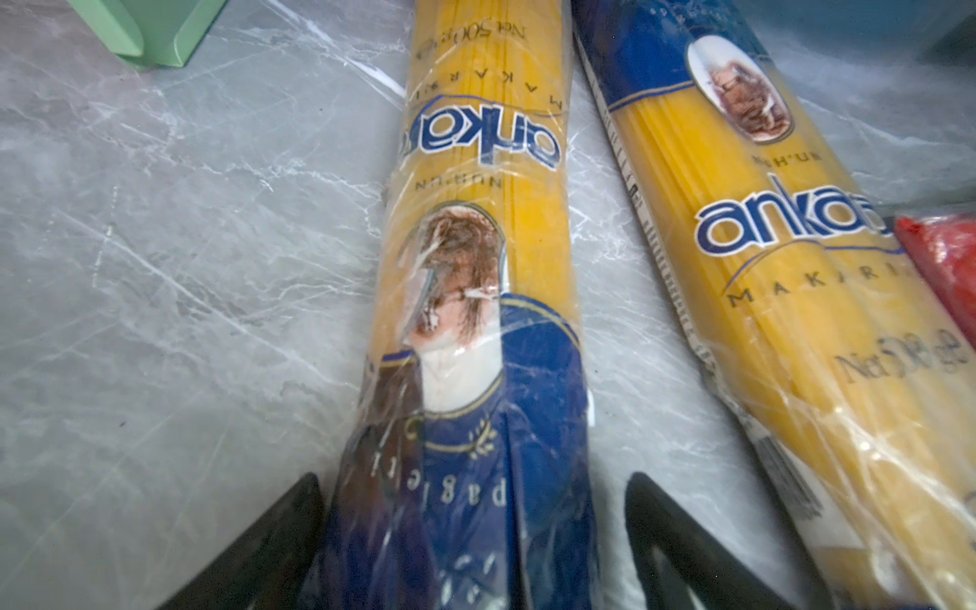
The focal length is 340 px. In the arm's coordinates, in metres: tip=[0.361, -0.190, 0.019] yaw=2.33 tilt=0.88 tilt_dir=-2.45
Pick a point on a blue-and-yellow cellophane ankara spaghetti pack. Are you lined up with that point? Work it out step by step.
Blue-and-yellow cellophane ankara spaghetti pack: pixel (828, 341)
Spot straight below the gripper: (473, 496)
Error right in the image ~ 0.095 m
Error up in the image ~ 0.036 m
Image right, in the arm's axes = (cos(yaw), sin(yaw)) = (cos(2.33), sin(2.33)) = (-0.688, 0.725)
Image up, in the arm's axes = (-sin(yaw), cos(yaw)) = (-0.725, -0.688)
Move = error right * image right + error up * image up = 0.095 * (-0.688, 0.725) + 0.036 * (-0.725, -0.688) = (-0.091, 0.044) m
Goal = tip + move = (0.361, -0.190) + (-0.091, 0.044) = (0.270, -0.146) m
Length of the move = sqrt((-0.091)**2 + 0.044**2) = 0.101 m
Lined up (within 0.02 m)? 0.101 >= 0.02, so no
